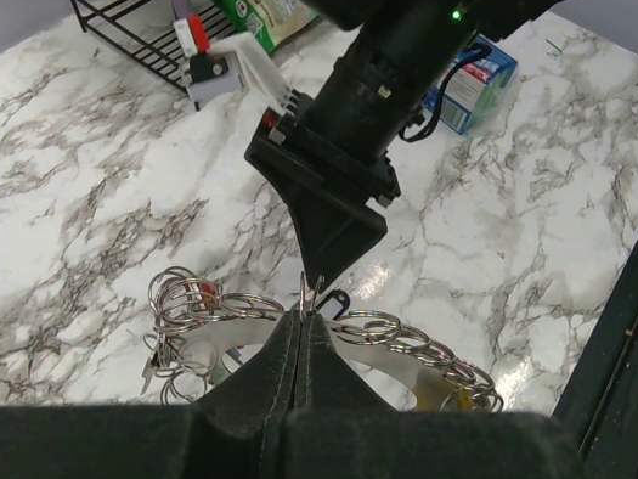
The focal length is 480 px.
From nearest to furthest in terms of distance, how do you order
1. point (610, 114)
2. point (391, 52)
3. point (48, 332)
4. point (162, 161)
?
point (391, 52) < point (48, 332) < point (162, 161) < point (610, 114)

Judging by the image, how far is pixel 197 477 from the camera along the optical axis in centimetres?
3.8

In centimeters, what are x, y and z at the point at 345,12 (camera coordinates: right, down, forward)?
(1.4, -11.6, 24.9)

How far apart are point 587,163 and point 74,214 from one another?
0.56 metres

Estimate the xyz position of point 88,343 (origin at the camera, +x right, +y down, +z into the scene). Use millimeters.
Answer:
(-196, 89, 401)

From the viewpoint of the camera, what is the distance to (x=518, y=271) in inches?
18.42

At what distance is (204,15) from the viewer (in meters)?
0.62

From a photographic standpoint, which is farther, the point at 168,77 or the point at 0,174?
the point at 168,77

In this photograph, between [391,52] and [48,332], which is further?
[48,332]

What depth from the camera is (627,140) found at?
0.57 metres

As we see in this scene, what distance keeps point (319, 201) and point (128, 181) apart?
0.27 m

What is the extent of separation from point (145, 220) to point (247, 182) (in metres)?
0.11

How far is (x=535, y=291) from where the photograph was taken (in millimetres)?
458

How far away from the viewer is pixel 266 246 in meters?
0.46

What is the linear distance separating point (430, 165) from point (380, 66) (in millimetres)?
272

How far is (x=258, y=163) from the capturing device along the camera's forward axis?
28.2 cm

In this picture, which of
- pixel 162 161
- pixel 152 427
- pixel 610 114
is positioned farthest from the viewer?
pixel 610 114

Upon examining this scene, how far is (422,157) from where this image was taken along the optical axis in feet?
1.75

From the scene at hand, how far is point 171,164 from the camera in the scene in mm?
502

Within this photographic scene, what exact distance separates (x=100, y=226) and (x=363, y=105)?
0.997 feet

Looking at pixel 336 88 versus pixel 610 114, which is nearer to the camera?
pixel 336 88

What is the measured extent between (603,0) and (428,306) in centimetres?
55.7

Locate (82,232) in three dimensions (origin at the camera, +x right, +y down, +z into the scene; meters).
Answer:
(-0.225, -0.006, 0.454)
